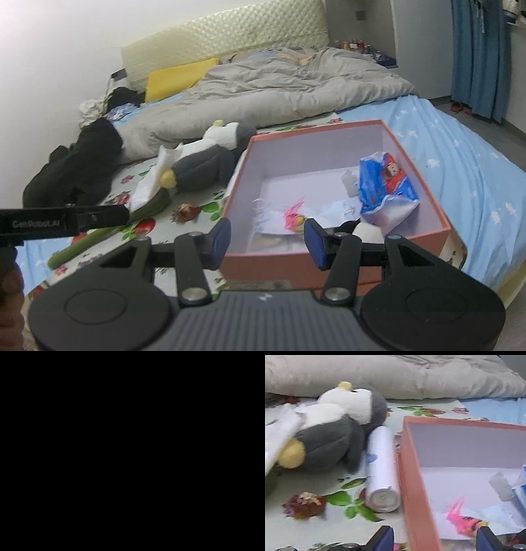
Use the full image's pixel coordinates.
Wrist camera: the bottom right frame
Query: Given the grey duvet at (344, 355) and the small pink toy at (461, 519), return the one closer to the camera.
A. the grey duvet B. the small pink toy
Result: B
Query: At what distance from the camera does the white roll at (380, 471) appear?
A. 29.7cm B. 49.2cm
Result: B
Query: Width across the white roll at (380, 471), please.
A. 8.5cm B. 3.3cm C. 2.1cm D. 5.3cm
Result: D
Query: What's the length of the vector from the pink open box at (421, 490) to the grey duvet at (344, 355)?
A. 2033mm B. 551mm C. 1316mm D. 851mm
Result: B
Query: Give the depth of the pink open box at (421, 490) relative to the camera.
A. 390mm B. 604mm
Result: A
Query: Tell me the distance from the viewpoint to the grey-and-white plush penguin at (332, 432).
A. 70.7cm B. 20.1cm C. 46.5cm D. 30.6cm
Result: C
